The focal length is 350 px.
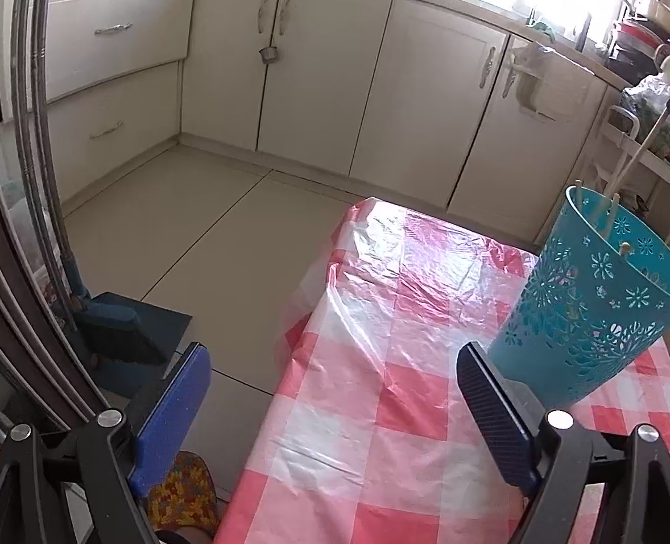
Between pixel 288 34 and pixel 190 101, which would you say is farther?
pixel 190 101

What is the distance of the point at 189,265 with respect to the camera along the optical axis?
0.878m

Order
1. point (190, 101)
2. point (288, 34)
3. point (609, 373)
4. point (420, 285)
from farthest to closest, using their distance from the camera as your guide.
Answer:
point (190, 101) > point (288, 34) > point (420, 285) > point (609, 373)

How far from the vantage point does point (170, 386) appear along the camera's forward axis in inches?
3.44

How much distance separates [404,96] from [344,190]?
425 millimetres

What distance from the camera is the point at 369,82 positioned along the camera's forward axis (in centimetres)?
99.6

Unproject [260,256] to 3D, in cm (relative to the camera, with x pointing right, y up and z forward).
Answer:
(-20.8, 4.2, 95.9)

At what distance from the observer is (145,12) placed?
73.5cm

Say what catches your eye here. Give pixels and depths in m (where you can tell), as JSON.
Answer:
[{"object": "teal perforated basket", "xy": [591, 304], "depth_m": 0.172}, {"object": "held chopstick", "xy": [642, 150]}, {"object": "red-and-white checked cloth", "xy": [392, 395], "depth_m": 0.240}]

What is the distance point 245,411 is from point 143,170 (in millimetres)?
1003

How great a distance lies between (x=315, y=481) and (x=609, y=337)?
202 mm

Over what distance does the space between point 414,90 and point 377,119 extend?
0.522 ft

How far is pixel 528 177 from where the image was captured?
1.023m

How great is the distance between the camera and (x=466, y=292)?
343mm

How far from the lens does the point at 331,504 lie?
17.3 centimetres

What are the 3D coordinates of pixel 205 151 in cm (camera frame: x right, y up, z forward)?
(-54.1, 49.8, 133.0)

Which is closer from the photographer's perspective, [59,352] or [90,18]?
[59,352]

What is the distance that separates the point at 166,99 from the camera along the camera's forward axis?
1107 millimetres
